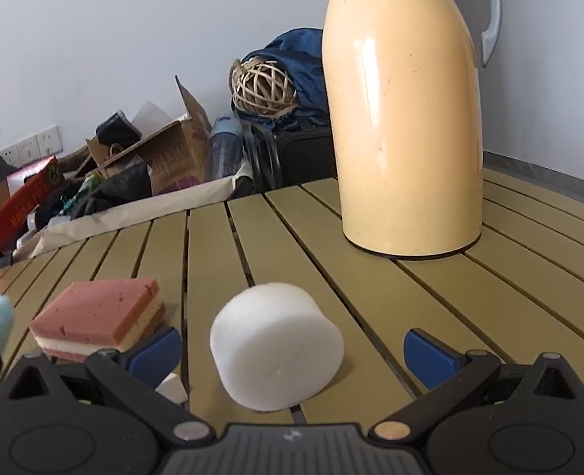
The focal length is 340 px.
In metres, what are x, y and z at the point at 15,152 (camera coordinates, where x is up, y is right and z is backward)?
(0.295, -0.931, -0.845)

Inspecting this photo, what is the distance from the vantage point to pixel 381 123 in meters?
0.243

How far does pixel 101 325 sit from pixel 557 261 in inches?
14.12

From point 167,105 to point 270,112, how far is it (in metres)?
0.339

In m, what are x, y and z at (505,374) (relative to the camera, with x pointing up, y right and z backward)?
(-0.038, 0.060, -0.076)

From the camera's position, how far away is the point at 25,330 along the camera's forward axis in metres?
0.262

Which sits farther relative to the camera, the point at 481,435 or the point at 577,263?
the point at 577,263

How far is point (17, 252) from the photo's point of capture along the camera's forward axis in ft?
1.622

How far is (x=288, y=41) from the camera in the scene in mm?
864

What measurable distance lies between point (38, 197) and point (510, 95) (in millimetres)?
2495

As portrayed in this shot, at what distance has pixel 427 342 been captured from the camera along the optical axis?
0.360ft

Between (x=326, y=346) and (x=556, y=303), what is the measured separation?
0.568ft

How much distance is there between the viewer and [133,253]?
0.397 metres

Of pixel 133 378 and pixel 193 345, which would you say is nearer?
pixel 133 378

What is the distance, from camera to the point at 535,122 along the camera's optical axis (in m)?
1.682

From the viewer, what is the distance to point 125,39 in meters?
0.841

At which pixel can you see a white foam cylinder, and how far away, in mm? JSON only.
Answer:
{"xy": [277, 355], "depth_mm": 144}
